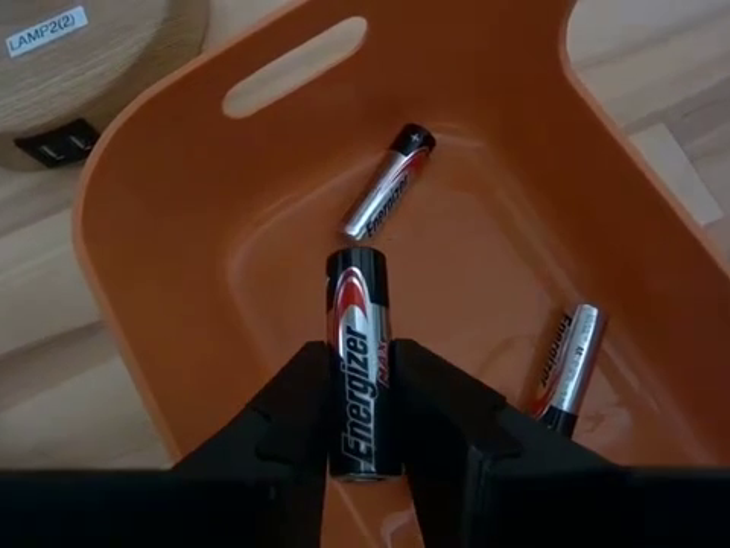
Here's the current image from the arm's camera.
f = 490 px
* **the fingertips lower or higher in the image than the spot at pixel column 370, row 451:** higher
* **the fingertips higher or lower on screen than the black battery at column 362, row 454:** higher
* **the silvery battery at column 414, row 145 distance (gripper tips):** 4.0 in
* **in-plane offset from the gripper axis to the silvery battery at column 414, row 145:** right 1.1 in, up 1.6 in
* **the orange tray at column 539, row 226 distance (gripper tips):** 4.3 in
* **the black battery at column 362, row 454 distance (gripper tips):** 0.9 in
